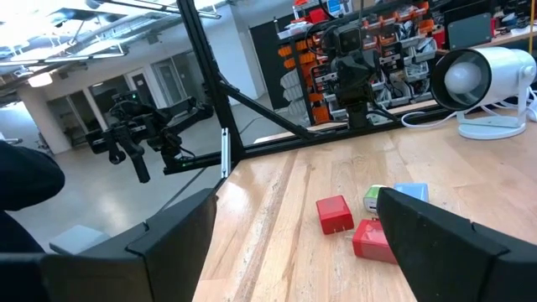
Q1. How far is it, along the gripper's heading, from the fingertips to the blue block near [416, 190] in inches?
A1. roughly 9.4 inches

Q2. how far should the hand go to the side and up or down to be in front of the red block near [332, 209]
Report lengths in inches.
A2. right 3.2 inches / down 6.4 inches

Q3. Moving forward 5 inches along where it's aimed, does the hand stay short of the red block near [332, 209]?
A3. yep

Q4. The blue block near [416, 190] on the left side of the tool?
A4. nope

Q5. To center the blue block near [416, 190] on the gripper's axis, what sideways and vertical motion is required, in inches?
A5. right 7.7 inches / down 5.0 inches

